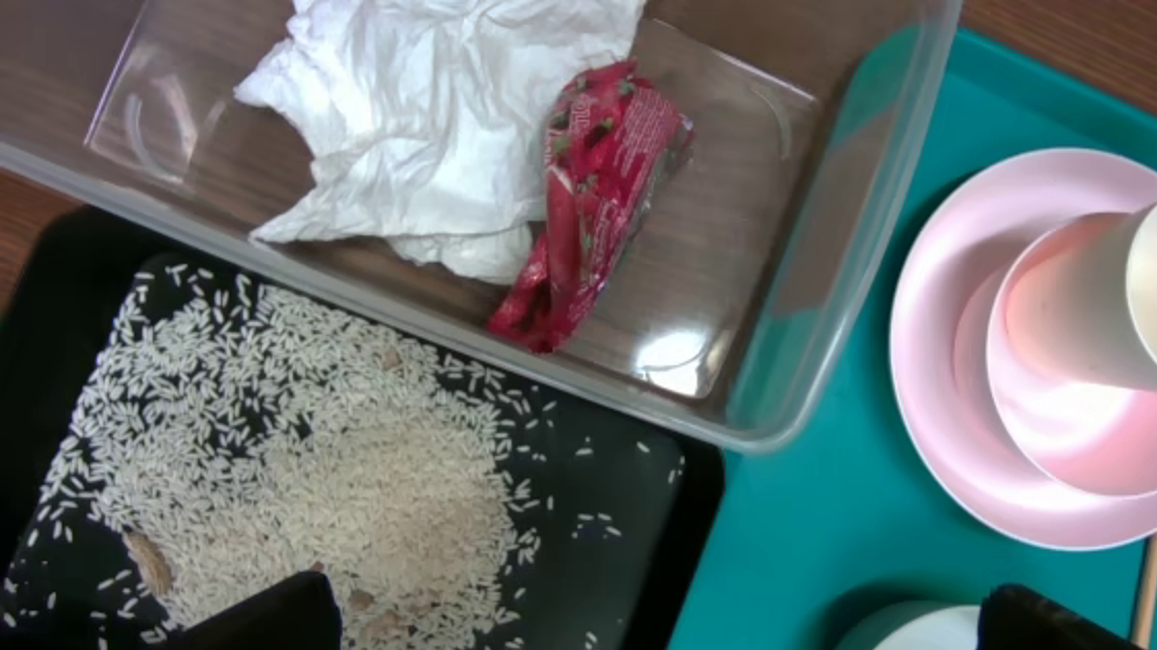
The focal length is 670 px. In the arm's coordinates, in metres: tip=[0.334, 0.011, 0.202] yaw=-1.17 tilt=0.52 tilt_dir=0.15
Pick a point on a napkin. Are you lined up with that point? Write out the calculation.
Napkin: at (425, 114)
Going straight down, the gripper lands at: (594, 470)
Error right in the image: about -0.070 m
Error up in the image: about 0.143 m
Image right, in the arm's axes = (cos(yaw), sin(yaw)) = (cos(-1.17), sin(-1.17)) = (0.390, -0.921)
Image up, in the arm's axes = (-sin(yaw), cos(yaw)) = (0.921, 0.390)
Move = error right * image right + error up * image up = -0.070 * (0.390, -0.921) + 0.143 * (0.921, 0.390) = (0.104, 0.120) m
New position = tip + move = (0.334, 0.011) + (0.104, 0.120) = (0.438, 0.131) m
Length of the move = sqrt(0.104^2 + 0.120^2) = 0.159 m
Lined up (within 0.02 m)? 0.159 >= 0.02, so no
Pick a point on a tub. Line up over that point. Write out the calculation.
Tub: at (825, 269)
Going straight down, the gripper lands at: (594, 470)
Error right in the image: about 0.077 m
Error up in the image: about 0.078 m
Image right, in the arm's axes = (cos(yaw), sin(yaw)) = (cos(-1.17), sin(-1.17)) = (0.390, -0.921)
Image up, in the arm's axes = (-sin(yaw), cos(yaw)) = (0.921, 0.390)
Move = error right * image right + error up * image up = 0.077 * (0.390, -0.921) + 0.078 * (0.921, 0.390) = (0.102, -0.040) m
New position = tip + move = (0.334, 0.011) + (0.102, -0.040) = (0.436, -0.029) m
Length of the move = sqrt(0.102^2 + (-0.040)^2) = 0.110 m
Lined up already (within 0.02 m)? 0.110 >= 0.02, so no
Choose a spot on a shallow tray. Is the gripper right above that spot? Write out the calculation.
Shallow tray: at (640, 539)
Going straight down, the gripper lands at: (594, 470)
Error right in the image: about 0.020 m
Error up in the image: about -0.031 m
Image right, in the arm's axes = (cos(yaw), sin(yaw)) = (cos(-1.17), sin(-1.17)) = (0.390, -0.921)
Image up, in the arm's axes = (-sin(yaw), cos(yaw)) = (0.921, 0.390)
Move = error right * image right + error up * image up = 0.020 * (0.390, -0.921) + (-0.031) * (0.921, 0.390) = (-0.021, -0.031) m
New position = tip + move = (0.334, 0.011) + (-0.021, -0.031) = (0.313, -0.020) m
Length of the move = sqrt((-0.021)^2 + (-0.031)^2) = 0.037 m
Lined up (within 0.02 m)? 0.037 >= 0.02, so no
